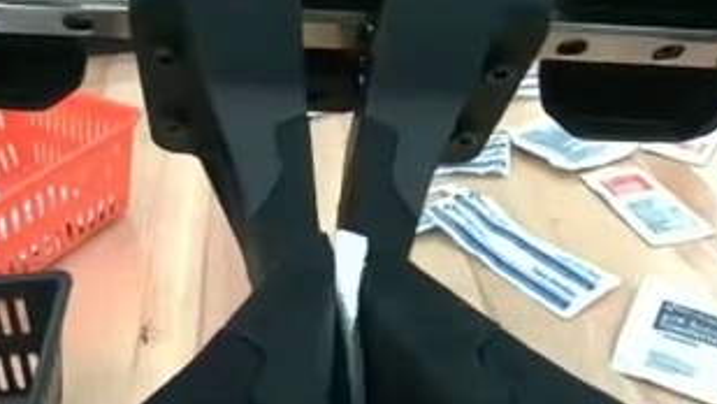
Estimate the real-world distance between the spot at pixel [133, 217] and the spot at pixel [616, 303]. (Unit: inches) Roughly is fine. Reply in plain English.
My estimate is 9 inches.
Estimate depth: the spot at pixel [212, 237]. (Unit: inches) Roughly is fine. Reply in plain English.
15 inches.
What is the Euclidean distance between the spot at pixel [212, 237] and the spot at pixel [73, 112] (inches)? Roughly is fine. Reply in plain English.
About 4 inches.
camera distance: the spot at pixel [73, 112] less than the spot at pixel [291, 328]? Return a boolean.
False
the depth at the spot at pixel [616, 303] (inches)? Roughly is fine. Reply in plain English.
13 inches, roughly.
Work out how far the spot at pixel [711, 40] is from the camera's viewpoint. (Unit: inches) Roughly is fine. Reply in plain English.
Approximately 6 inches.
